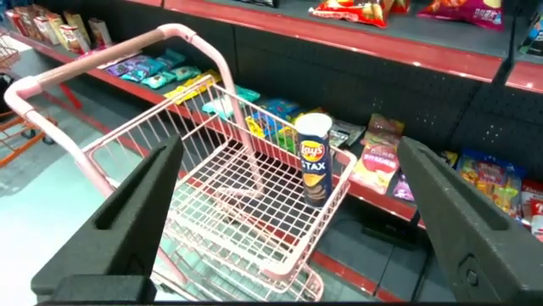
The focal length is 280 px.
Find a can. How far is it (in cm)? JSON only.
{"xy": [313, 171], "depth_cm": 55.0}
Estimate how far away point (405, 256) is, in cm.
103.9
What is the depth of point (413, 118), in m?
0.896
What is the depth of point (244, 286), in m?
1.043
